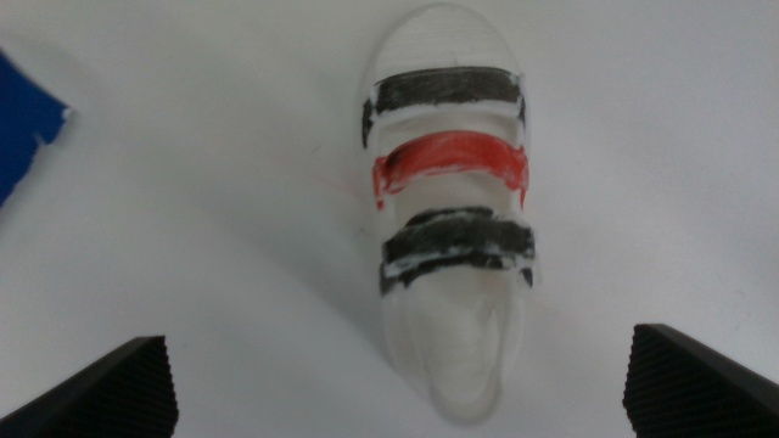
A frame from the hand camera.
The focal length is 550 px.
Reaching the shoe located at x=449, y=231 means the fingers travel 1 centimetre right, 2 centimetres up and 3 centimetres forward.
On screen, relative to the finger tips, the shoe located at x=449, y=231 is higher.
